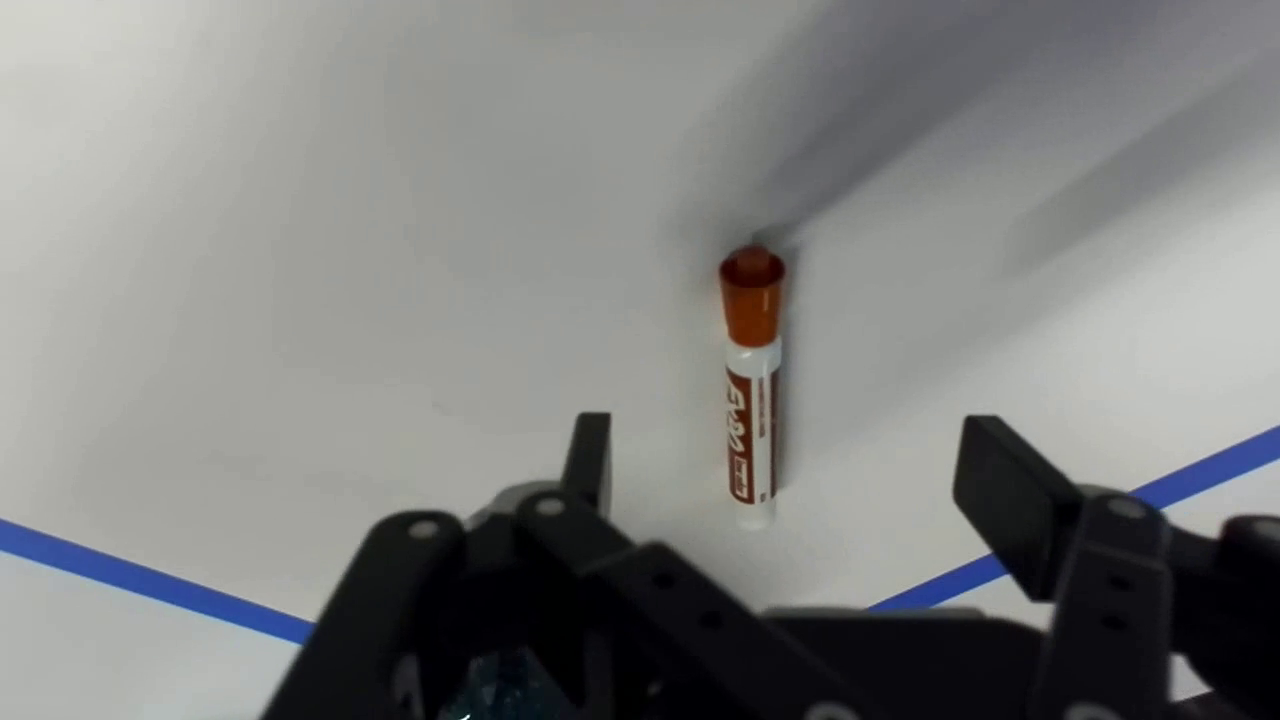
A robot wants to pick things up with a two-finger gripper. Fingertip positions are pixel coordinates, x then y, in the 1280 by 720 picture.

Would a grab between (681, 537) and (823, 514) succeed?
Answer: No

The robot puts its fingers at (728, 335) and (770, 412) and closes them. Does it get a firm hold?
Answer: No

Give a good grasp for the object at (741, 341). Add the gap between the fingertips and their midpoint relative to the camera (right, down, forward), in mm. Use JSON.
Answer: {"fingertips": [[694, 418], [805, 406]], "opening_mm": 39, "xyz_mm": [36, 17, 255]}

